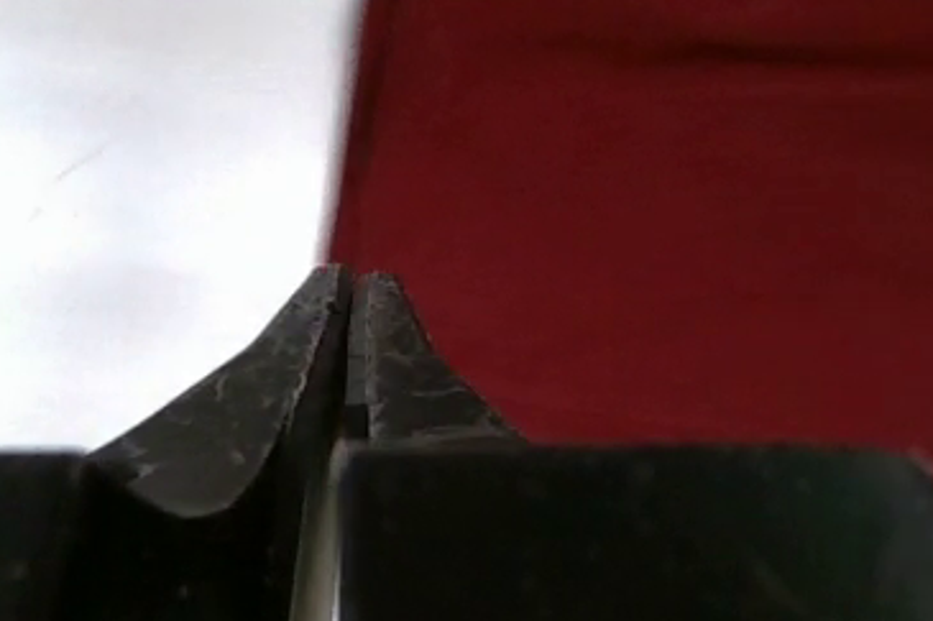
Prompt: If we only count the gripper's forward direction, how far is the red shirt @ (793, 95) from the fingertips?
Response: 3.3 inches

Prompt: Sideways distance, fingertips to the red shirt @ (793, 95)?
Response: right: 3.9 inches

